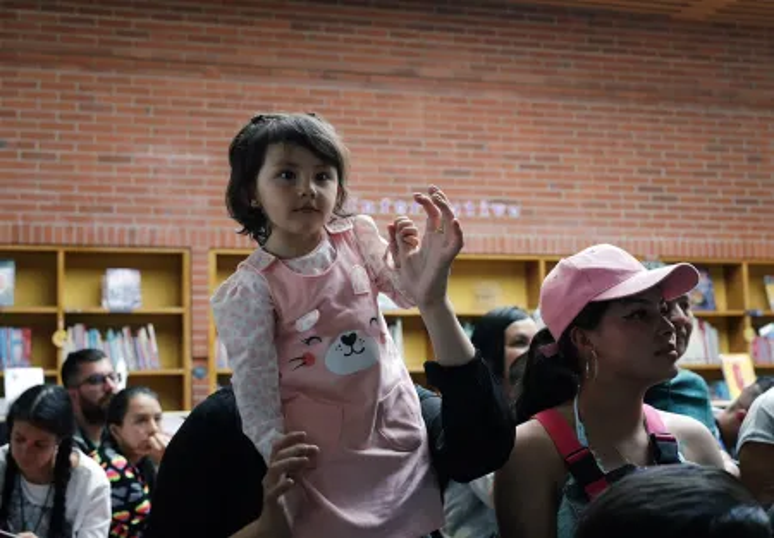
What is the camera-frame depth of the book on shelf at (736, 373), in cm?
833.6
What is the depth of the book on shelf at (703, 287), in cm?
903.9
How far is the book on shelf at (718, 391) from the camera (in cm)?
896.9
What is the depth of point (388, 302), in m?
7.887
